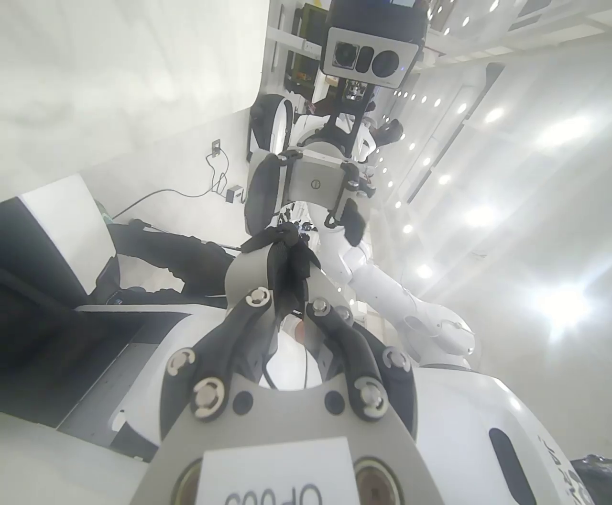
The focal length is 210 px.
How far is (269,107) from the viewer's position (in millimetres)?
1938

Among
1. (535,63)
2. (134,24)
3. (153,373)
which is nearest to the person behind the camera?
(134,24)

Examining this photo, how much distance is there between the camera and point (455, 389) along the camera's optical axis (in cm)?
32.1

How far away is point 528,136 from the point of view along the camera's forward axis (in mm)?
3597

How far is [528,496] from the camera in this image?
0.780ft

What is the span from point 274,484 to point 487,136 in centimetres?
612.7

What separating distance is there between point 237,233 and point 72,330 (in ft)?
7.376

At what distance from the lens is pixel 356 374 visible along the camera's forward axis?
0.066 meters

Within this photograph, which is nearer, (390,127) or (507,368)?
(390,127)

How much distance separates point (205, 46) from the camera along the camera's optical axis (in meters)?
0.268

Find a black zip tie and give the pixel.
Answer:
(290, 235)

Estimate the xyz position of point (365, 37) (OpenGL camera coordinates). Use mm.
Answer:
(46, 140, -140)

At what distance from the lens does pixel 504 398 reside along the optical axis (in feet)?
1.042

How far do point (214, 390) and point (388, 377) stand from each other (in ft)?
0.177

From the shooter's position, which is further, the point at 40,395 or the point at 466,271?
the point at 466,271

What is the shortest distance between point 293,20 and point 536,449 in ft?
10.584

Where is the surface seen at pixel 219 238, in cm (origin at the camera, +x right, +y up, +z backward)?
(-78.4, 12.4, -221.4)

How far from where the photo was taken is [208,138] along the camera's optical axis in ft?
4.960
